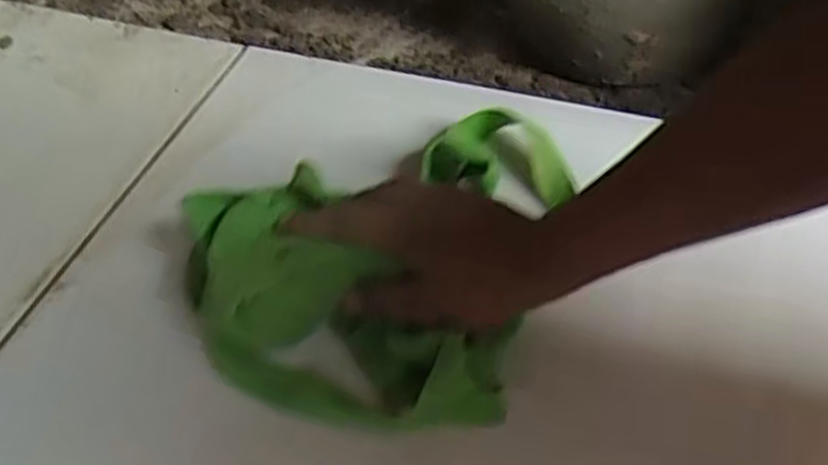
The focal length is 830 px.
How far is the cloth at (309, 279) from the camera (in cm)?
50.5
